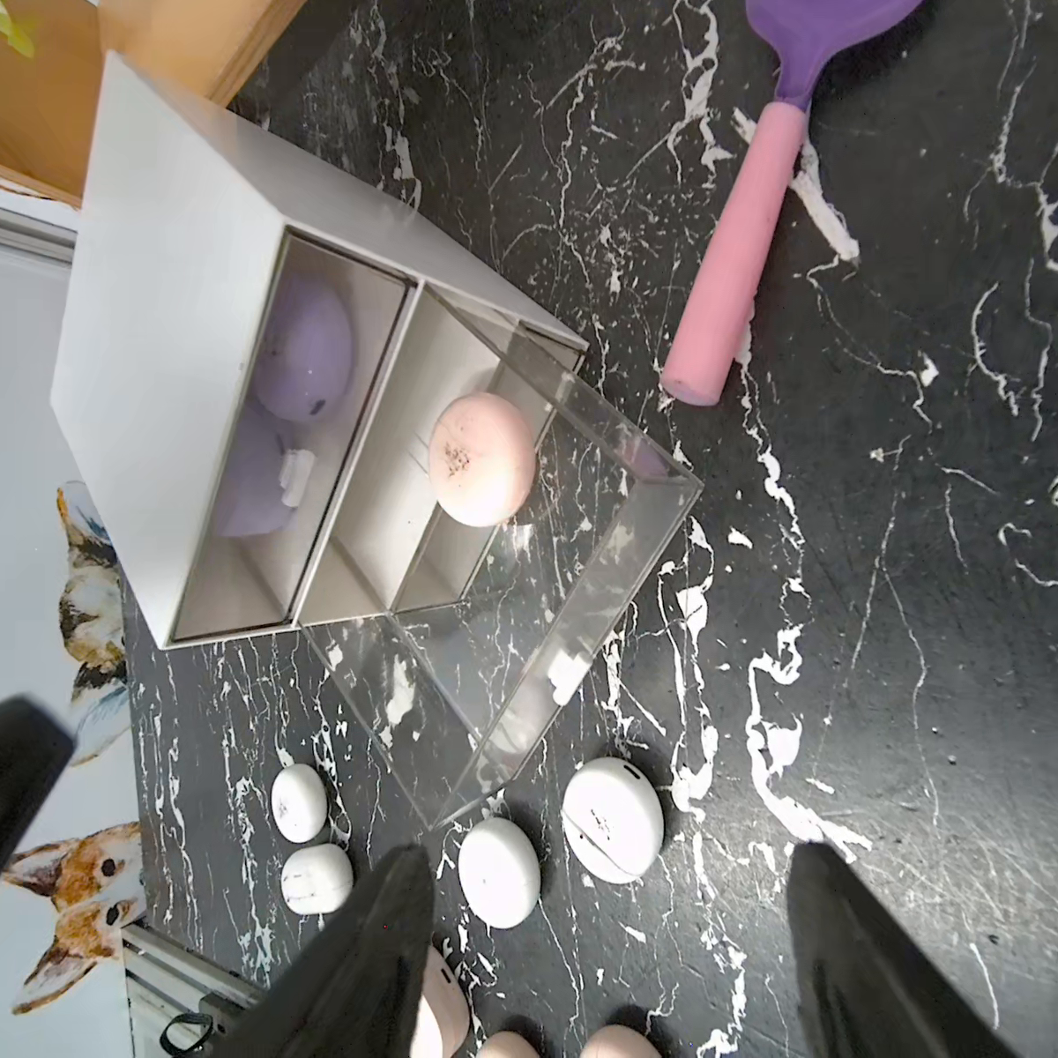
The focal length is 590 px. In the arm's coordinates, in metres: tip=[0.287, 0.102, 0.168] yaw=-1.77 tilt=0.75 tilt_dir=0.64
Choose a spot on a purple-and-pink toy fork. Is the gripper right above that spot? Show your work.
Purple-and-pink toy fork: pixel (735, 256)
Where the gripper would land: (848, 683)
Offset right in the image ≈ -0.037 m
Offset up in the image ≈ 0.151 m
Image right, in the arm's axes = (cos(yaw), sin(yaw)) = (cos(-1.77), sin(-1.77)) = (-0.198, -0.980)
Image up, in the arm's axes = (-sin(yaw), cos(yaw)) = (0.980, -0.198)
Move = offset right × image right + offset up × image up = -0.037 × (-0.198, -0.980) + 0.151 × (0.980, -0.198) = (0.155, 0.006) m
Target = tip + move = (0.287, 0.102) + (0.155, 0.006) = (0.442, 0.108) m
Length of the move = √(0.155² + 0.006²) = 0.155 m
Lined up (within 0.02 m)? 0.155 ≥ 0.02, so no
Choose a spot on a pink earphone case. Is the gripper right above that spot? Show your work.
Pink earphone case: pixel (484, 458)
Where the gripper would land: (848, 683)
Offset right in the image ≈ -0.119 m
Offset up in the image ≈ 0.079 m
Image right, in the arm's axes = (cos(yaw), sin(yaw)) = (cos(-1.77), sin(-1.77)) = (-0.198, -0.980)
Image up, in the arm's axes = (-sin(yaw), cos(yaw)) = (0.980, -0.198)
Move = offset right × image right + offset up × image up = -0.119 × (-0.198, -0.980) + 0.079 × (0.980, -0.198) = (0.101, 0.101) m
Target = tip + move = (0.287, 0.102) + (0.101, 0.101) = (0.388, 0.203) m
Length of the move = √(0.101² + 0.101²) = 0.143 m
Lined up (within 0.02 m)? 0.143 ≥ 0.02, so no
